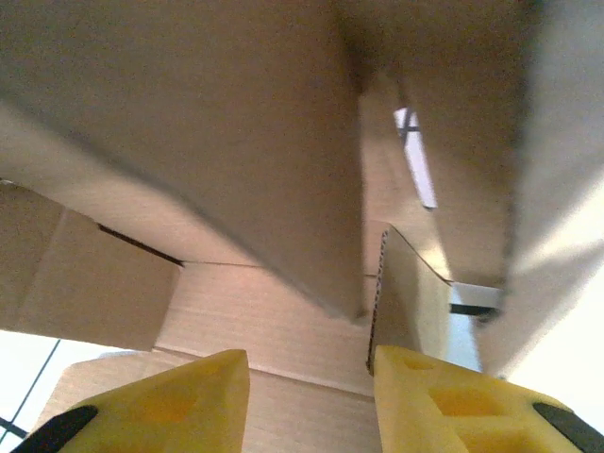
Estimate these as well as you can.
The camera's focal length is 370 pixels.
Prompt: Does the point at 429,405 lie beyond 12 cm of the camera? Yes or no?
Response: no

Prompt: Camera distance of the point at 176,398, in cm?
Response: That's 7.1 cm.

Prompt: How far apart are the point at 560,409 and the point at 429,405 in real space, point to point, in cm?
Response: It's about 2.1 cm.

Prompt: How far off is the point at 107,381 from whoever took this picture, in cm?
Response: About 20.0 cm.

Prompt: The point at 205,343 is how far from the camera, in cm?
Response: 18.5 cm from the camera.

